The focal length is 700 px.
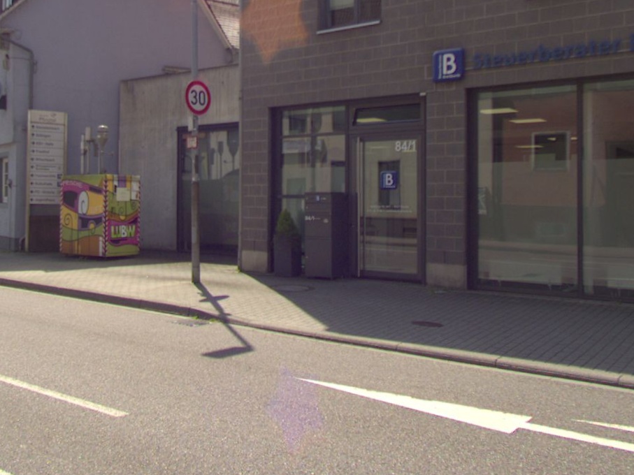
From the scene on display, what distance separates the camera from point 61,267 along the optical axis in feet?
44.0

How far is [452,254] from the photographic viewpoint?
36.1ft

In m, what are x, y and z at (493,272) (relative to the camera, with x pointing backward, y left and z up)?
(-11.05, -2.56, -0.49)

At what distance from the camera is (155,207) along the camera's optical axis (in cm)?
1761

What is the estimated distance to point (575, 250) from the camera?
1044 cm

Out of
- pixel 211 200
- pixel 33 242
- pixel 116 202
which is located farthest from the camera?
pixel 211 200

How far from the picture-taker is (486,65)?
417 inches

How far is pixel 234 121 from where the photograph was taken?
53.0 feet

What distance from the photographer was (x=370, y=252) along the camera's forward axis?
12.0 metres

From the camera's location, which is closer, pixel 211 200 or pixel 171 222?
pixel 171 222

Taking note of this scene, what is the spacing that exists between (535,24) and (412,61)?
1.82 m

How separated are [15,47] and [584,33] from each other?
1304cm

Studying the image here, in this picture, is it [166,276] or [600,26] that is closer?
[600,26]

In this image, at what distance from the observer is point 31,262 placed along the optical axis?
573 inches

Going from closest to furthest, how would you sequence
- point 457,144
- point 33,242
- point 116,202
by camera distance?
point 457,144
point 116,202
point 33,242

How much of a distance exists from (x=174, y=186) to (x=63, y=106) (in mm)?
3649

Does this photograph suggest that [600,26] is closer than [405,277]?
Yes

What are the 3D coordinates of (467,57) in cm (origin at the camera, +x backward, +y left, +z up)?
(-1075, -220, 263)

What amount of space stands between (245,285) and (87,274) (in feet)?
11.3

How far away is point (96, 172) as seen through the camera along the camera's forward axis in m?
15.1

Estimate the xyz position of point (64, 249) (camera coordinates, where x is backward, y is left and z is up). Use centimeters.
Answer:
(-1566, 588, -31)

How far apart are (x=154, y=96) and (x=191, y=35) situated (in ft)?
10.2

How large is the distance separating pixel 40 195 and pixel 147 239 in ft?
9.61
